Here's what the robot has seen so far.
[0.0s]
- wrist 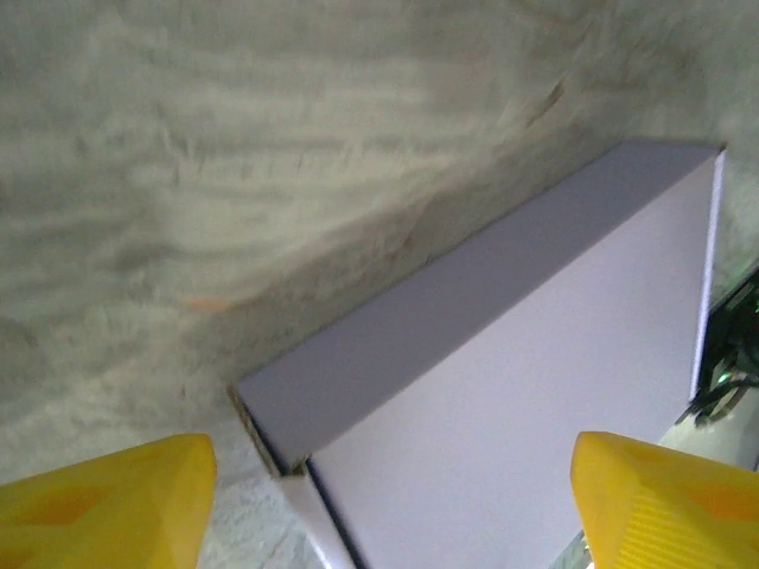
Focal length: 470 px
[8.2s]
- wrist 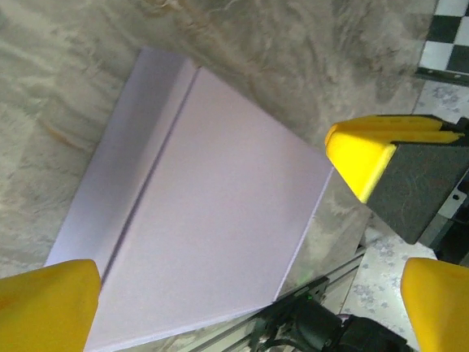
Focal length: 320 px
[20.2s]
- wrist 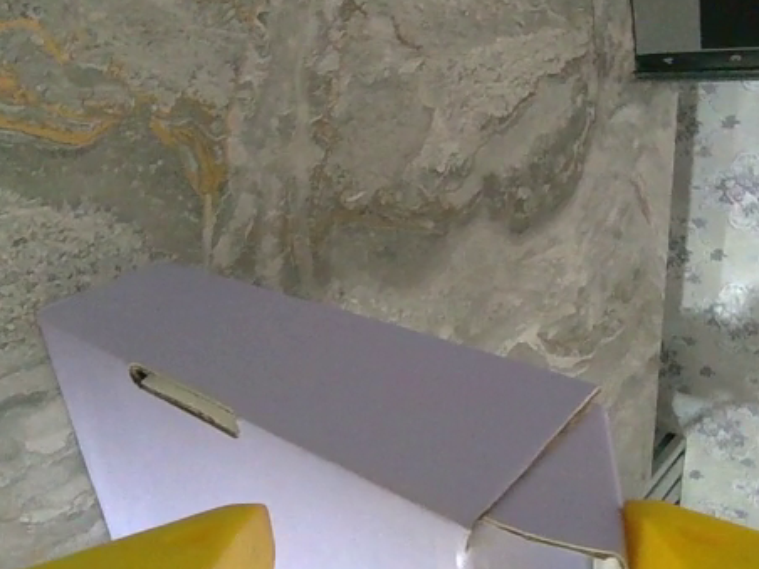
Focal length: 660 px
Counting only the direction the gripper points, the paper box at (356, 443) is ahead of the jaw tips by 1.7 cm.
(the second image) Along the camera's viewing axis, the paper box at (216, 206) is 17.9 cm out.
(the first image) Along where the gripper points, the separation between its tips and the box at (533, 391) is 5.0 cm.
